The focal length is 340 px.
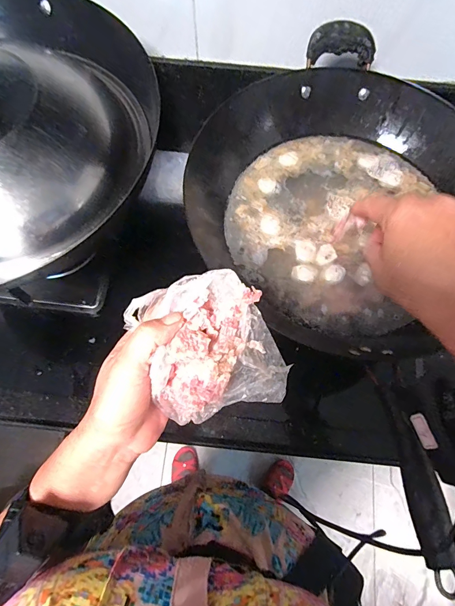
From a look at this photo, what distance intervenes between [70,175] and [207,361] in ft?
0.958

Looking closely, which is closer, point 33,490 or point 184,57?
point 33,490

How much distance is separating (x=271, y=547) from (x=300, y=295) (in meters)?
0.274

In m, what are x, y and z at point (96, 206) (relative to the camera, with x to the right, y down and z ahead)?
(-0.159, -0.114, 0.430)

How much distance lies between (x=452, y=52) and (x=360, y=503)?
1.247m

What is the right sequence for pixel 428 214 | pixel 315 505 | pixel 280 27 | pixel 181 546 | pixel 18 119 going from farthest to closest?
pixel 315 505 → pixel 280 27 → pixel 18 119 → pixel 181 546 → pixel 428 214

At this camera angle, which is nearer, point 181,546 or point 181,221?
point 181,546

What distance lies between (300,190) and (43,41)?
0.414 meters

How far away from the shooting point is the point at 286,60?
0.581 m

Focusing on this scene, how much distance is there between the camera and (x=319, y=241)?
0.455m

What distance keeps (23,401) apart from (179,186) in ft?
1.348

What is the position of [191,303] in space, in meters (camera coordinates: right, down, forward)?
(-0.025, 0.002, 0.241)

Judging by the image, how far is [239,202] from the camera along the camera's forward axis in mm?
478

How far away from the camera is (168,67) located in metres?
0.603

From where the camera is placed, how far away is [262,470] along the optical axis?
1.147 m

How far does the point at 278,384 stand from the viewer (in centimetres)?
24.1

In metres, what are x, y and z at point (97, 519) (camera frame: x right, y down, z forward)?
(-0.102, 0.171, 0.252)

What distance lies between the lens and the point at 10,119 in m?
0.374

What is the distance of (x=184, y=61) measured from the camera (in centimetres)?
60.0

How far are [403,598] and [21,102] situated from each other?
5.159 feet

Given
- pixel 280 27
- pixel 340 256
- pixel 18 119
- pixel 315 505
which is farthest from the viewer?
pixel 315 505

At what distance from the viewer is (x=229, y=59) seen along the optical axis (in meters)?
0.581

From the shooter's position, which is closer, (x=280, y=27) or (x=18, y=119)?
(x=18, y=119)
